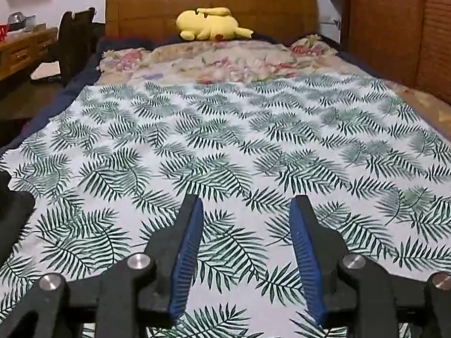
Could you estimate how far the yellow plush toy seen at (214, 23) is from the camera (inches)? About 70.1 in.
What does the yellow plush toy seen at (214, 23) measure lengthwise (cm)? Maybe 37.8 cm.
